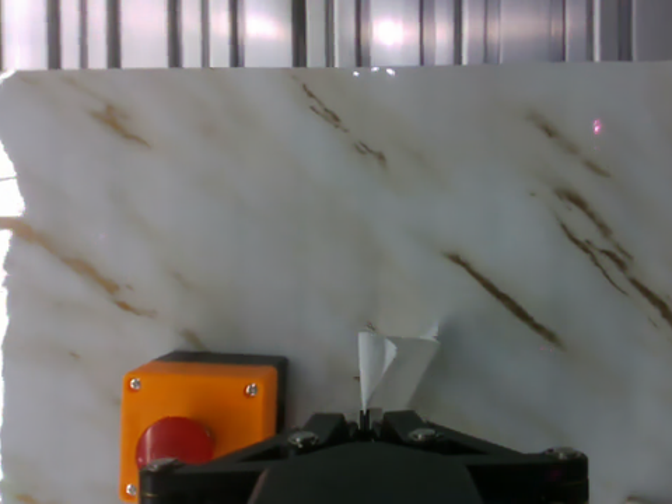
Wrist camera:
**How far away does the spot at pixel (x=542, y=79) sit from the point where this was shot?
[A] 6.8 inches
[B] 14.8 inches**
[B]

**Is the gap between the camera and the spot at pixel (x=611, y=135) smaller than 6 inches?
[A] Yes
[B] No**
[B]

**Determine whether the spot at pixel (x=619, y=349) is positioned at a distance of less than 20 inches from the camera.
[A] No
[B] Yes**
[B]

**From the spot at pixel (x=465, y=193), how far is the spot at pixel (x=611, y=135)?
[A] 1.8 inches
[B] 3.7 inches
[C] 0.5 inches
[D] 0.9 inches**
[B]

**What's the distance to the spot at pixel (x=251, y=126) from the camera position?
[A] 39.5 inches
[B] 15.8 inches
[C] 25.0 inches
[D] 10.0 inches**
[B]

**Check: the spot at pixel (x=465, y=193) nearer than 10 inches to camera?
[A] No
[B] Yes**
[A]

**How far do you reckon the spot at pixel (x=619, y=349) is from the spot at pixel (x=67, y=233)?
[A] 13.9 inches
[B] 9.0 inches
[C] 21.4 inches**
[A]

